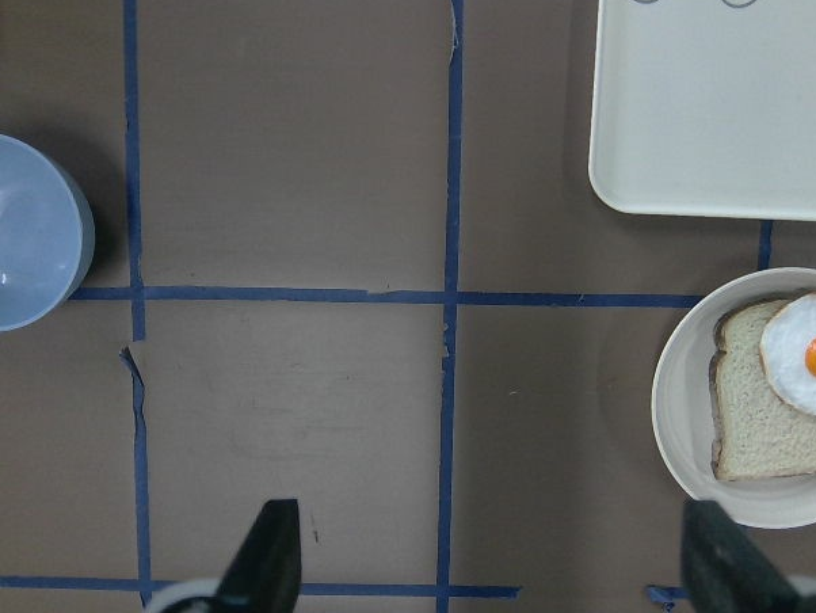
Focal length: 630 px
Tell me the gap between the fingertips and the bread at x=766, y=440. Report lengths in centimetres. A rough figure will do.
I estimate 40 cm.
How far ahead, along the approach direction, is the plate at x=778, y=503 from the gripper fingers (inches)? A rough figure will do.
That'd be 12 in.
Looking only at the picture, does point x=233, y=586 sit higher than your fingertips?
No.
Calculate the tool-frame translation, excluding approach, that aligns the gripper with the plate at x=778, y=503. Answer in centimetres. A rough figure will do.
To line the gripper up with the plate at x=778, y=503 in its own frame, it should move 25 cm right and 14 cm down.
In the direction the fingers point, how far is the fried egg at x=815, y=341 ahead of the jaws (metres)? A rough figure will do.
About 0.30 m along the axis.
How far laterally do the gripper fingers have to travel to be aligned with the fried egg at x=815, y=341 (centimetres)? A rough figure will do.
26 cm right to line up with the fried egg at x=815, y=341.
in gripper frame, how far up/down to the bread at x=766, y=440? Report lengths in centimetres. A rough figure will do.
The TCP, moving up or down in the gripper frame to center on the bread at x=766, y=440, needs to go 9 cm down.
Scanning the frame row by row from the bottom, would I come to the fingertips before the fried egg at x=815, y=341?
Yes.
